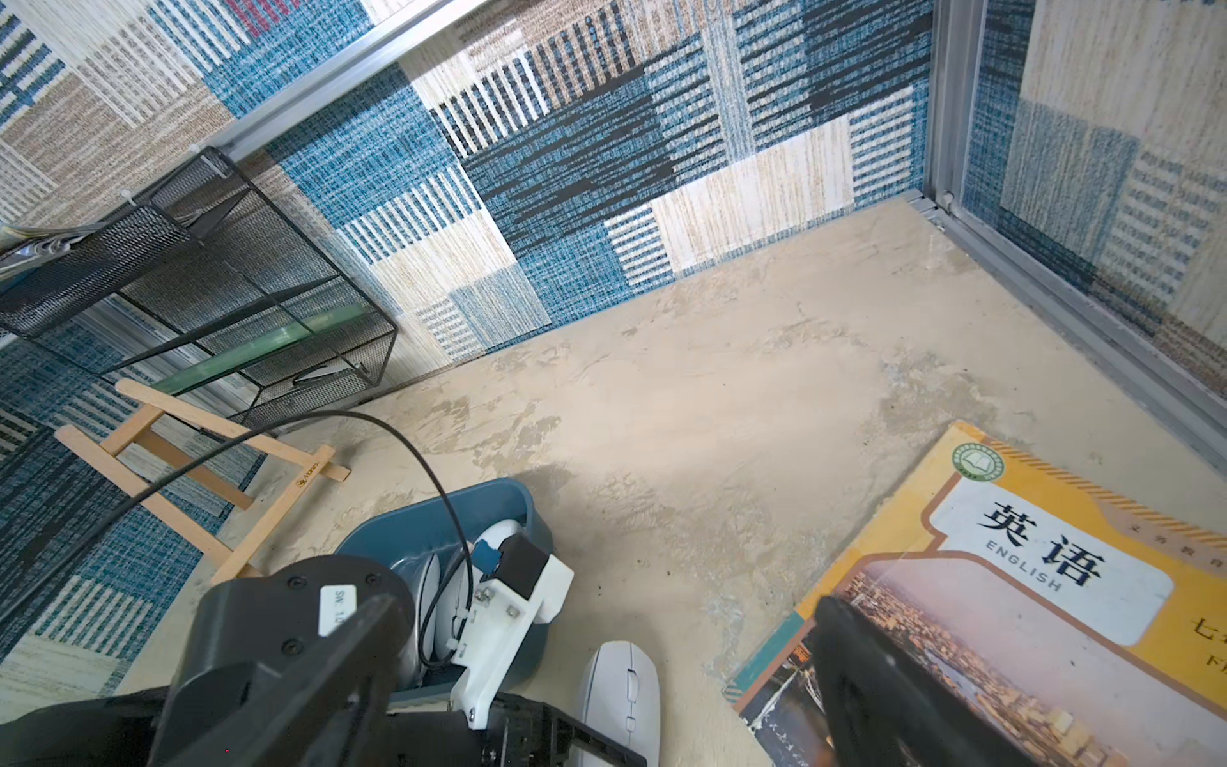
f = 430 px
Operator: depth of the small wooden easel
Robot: 20.9 in.
